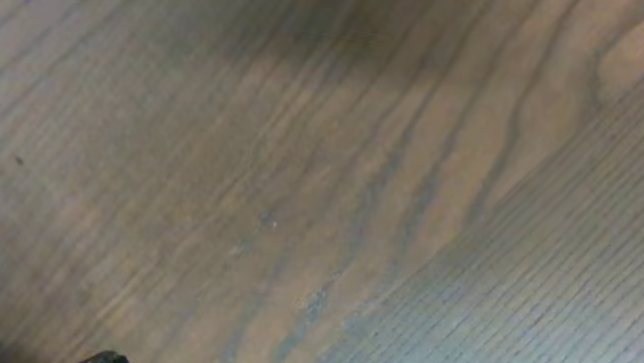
Which one is closer to the lens, the spot at pixel <640, 303> or the spot at pixel <2, 277>, in this image? -> The spot at pixel <640, 303>
what is distance of the spot at pixel <609, 333> to the camera -> 21.3 cm
how far away is the spot at pixel <135, 58> from the camera in this shot -> 27.1 cm
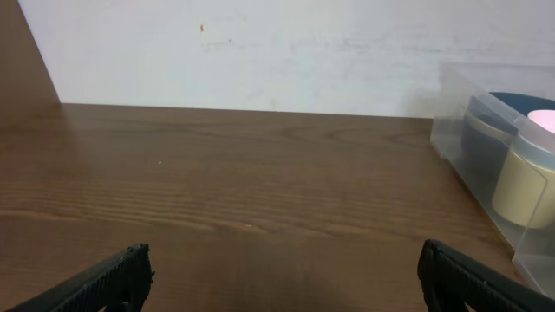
Which one is closer to the lens, the spot at pixel <484, 83> or the spot at pixel <376, 208>, in this image? -> The spot at pixel <376, 208>
what is distance of the spot at pixel <401, 117> to the camera -> 59.0 cm
how far away is the spot at pixel <423, 74> from the camera in this shot -> 53.5 cm
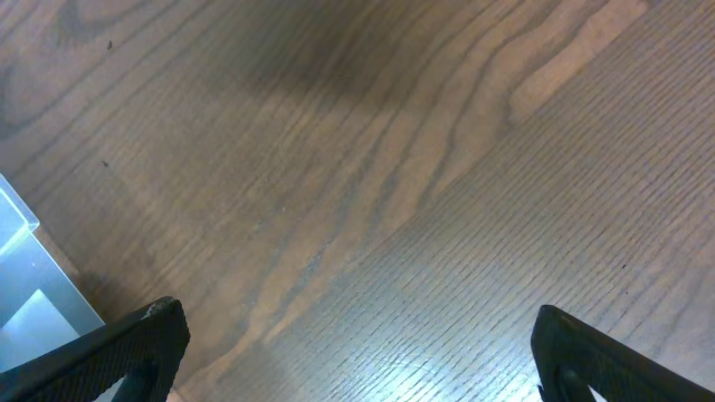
what is distance of the spot at pixel <505, 297> to the camera -> 23.0 cm
how far away is the spot at pixel <378, 334> from the camera in this shot -> 24.1 cm
